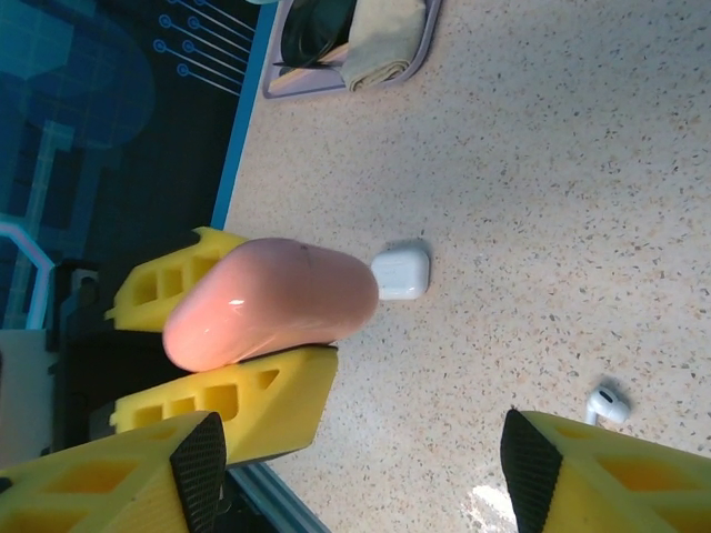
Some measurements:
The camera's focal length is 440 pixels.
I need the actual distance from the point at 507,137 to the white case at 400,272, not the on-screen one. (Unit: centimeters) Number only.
13.8
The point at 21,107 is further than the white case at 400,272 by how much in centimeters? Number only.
18.2
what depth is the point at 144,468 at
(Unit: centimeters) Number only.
6.6
